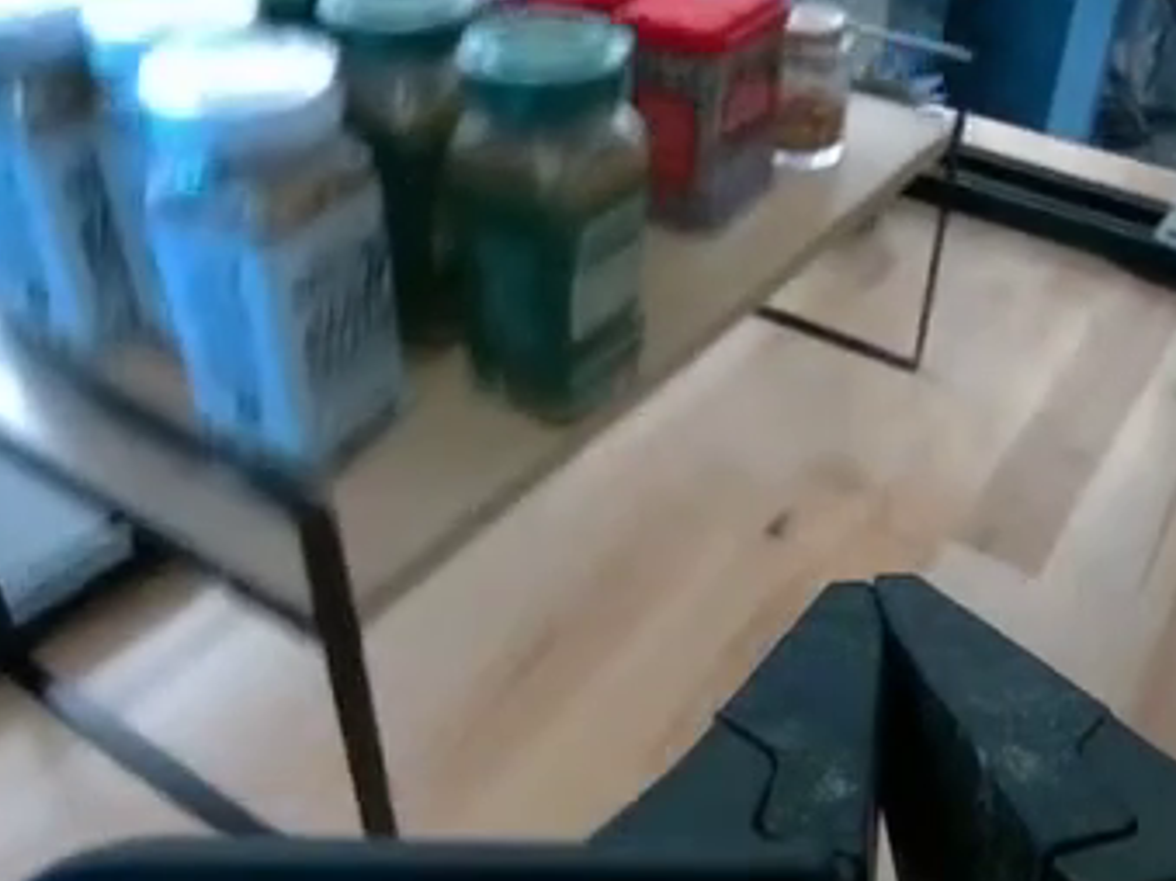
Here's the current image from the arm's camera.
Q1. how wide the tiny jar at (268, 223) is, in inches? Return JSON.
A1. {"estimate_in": 2.1}

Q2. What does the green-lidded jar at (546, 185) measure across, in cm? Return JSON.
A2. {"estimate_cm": 5.4}

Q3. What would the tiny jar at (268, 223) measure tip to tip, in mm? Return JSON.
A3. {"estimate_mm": 110}

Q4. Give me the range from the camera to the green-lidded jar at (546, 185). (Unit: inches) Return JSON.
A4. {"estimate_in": 11.5}

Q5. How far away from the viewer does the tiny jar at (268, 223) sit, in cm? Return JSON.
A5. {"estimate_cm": 26.2}

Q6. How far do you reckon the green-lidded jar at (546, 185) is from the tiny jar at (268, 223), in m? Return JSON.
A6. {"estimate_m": 0.068}

